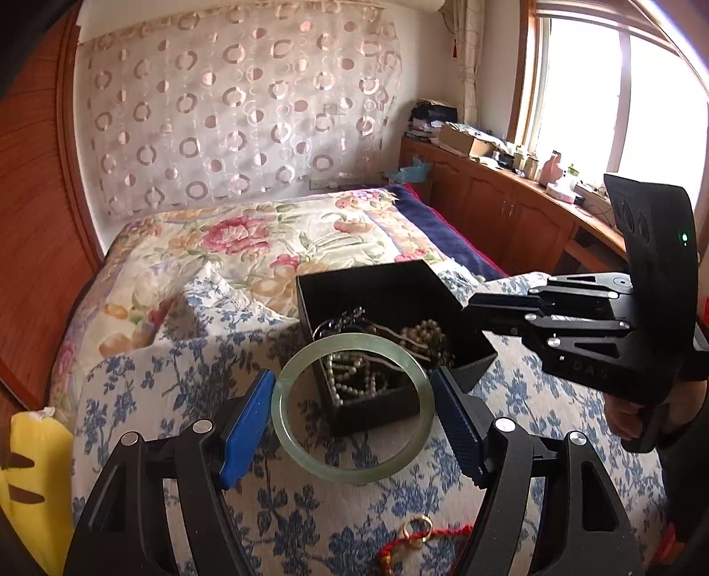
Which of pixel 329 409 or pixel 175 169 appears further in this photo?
pixel 175 169

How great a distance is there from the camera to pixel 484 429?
0.238 ft

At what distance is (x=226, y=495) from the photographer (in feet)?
0.459

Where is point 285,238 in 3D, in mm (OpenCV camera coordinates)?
(-252, -230, 960)

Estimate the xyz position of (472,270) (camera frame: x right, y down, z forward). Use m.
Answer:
(0.414, -0.109, 0.887)

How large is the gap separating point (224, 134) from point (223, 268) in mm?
1265

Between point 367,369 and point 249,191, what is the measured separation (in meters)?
1.927

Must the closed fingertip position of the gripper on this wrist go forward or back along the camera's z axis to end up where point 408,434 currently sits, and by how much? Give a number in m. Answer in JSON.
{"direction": "forward", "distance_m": 0.060}

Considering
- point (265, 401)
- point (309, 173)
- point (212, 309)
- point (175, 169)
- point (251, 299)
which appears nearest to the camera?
point (265, 401)

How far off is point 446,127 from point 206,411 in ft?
6.503

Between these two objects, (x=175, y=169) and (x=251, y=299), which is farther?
(x=175, y=169)

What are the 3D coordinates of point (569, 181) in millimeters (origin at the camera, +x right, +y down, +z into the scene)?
(1241, -692, 1087)

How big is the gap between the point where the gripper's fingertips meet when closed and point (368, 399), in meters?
0.032

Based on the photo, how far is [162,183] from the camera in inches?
55.80

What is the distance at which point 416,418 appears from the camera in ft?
0.661

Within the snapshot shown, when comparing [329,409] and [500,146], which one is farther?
[500,146]

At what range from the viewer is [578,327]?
4.34 inches

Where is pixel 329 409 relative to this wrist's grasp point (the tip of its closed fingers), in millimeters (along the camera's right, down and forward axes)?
(-17, 38, 42)

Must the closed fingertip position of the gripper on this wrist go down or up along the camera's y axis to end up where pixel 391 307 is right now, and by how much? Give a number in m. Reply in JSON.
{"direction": "up", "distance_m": 0.029}

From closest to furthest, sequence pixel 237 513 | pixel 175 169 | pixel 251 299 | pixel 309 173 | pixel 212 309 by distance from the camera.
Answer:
pixel 237 513 → pixel 212 309 → pixel 251 299 → pixel 175 169 → pixel 309 173

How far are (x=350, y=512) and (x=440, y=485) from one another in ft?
0.221

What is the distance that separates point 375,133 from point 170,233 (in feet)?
5.323

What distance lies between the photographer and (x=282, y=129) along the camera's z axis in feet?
5.153

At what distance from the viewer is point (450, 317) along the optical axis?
0.760 ft

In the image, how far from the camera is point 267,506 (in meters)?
0.140

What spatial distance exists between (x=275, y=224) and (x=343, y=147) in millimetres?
1152

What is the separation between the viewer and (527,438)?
2.47 inches
